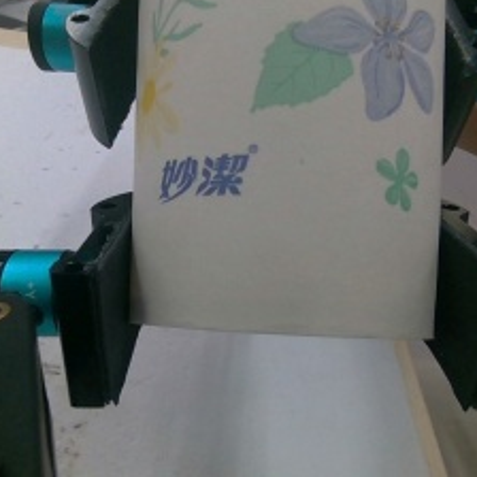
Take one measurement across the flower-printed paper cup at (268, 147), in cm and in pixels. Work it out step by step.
Physical size ≈ 5.2 cm
Endpoints: (138, 144), (440, 152)
Size in the image = √((440 - 138)² + (152 - 144)²) = 302 px
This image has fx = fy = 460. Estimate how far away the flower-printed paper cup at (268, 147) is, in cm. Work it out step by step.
Distance = focal length × physical size / size in the image = 460 × 5.2 / 302 = 7.9 cm
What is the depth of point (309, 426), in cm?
19.7
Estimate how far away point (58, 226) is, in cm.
27.8
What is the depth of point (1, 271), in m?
0.08
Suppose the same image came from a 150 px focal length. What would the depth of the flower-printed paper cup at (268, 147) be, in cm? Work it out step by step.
Distance = focal length × physical size / size in the image = 150 × 5.2 / 302 = 2.6 cm
